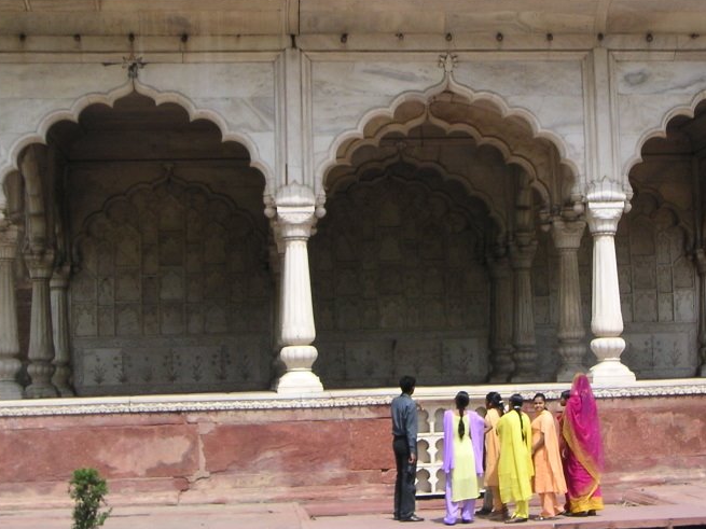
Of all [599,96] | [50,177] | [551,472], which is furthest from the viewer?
[50,177]

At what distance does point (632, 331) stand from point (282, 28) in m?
7.53

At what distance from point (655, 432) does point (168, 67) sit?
19.7 feet

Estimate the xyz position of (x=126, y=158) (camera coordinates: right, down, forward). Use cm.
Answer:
(-299, -140, 1749)

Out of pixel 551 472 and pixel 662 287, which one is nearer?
pixel 551 472

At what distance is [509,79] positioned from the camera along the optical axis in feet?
43.5

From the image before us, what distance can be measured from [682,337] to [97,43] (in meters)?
9.34

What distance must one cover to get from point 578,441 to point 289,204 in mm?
3671

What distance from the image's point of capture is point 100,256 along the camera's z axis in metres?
17.5

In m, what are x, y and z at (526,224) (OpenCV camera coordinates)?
(2.28, -0.52, 17.27)

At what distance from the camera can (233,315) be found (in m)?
17.5

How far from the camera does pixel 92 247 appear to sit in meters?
17.5

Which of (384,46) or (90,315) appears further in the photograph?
(90,315)

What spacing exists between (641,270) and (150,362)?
22.3 feet

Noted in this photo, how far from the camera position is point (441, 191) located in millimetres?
18021

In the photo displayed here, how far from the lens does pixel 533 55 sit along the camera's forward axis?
1327cm

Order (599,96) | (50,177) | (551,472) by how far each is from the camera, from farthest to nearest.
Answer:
1. (50,177)
2. (599,96)
3. (551,472)

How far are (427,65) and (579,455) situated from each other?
167 inches

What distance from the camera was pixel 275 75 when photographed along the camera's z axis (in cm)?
1307

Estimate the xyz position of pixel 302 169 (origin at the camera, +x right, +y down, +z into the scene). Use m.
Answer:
(-0.50, -0.94, 13.01)

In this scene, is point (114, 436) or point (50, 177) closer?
point (114, 436)

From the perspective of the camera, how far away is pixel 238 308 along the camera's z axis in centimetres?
1757

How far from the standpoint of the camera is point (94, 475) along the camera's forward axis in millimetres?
9521
